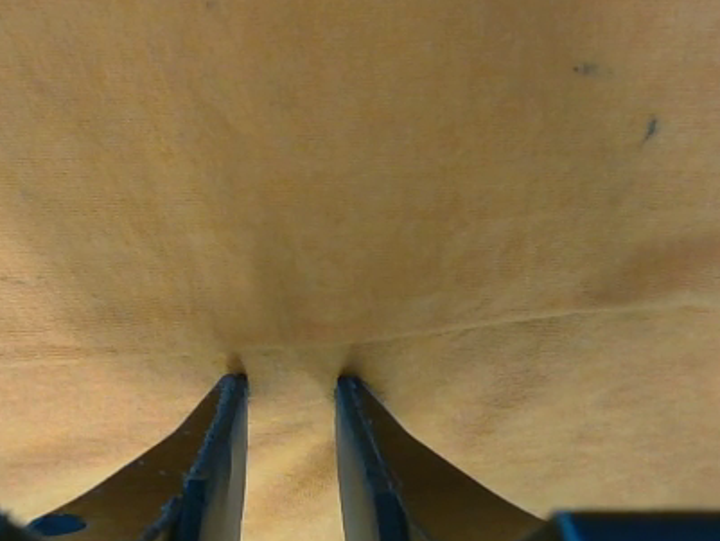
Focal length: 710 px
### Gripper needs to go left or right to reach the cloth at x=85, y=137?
Left.

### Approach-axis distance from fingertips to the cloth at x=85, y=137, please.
12 mm.

